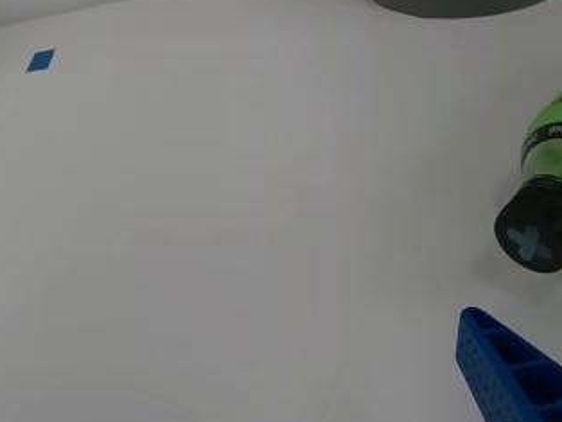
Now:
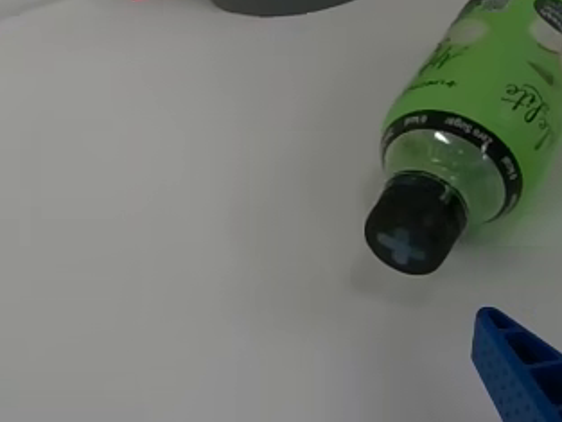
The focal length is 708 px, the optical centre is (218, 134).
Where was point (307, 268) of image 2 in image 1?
[434, 252]
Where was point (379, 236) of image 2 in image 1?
[509, 231]
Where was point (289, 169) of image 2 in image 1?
[428, 162]
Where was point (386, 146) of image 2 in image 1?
[528, 150]
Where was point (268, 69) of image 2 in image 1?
[419, 67]
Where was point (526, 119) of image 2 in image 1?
out of view
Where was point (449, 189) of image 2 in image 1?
out of view
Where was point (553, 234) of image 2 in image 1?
out of view
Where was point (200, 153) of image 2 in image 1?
[344, 136]
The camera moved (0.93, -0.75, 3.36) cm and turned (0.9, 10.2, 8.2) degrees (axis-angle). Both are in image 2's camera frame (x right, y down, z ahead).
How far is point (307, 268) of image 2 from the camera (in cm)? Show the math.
Match in image 1: (434, 252)
Lens distortion: small
With the camera's turn undone = (434, 252) rotated by (-0.9, -10.2, -8.2) degrees = (317, 237)
Parallax in y = 237 - 268 = -31 px
Pixels from centre = 237 - 134 = 103 px
Depth = (focal length * move down - pixels from centre * move ahead) / parallax = (708 * (-0.75) - 103 * 3.36) / (-31) = (-531 - 346.08) / (-31) = -877.08 / (-31) = 28.3 cm
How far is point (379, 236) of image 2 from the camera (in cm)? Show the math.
Match in image 1: (509, 231)
Lens distortion: small
With the camera's turn undone = (509, 231) rotated by (-0.9, -10.2, -8.2) degrees = (382, 205)
Parallax in y = 205 - 236 = -31 px
Pixels from centre = 205 - 134 = 71 px
Depth = (focal length * move down - pixels from centre * move ahead) / parallax = (708 * (-0.75) - 71 * 3.36) / (-31) = (-531 - 238.56) / (-31) = -769.56 / (-31) = 24.8 cm
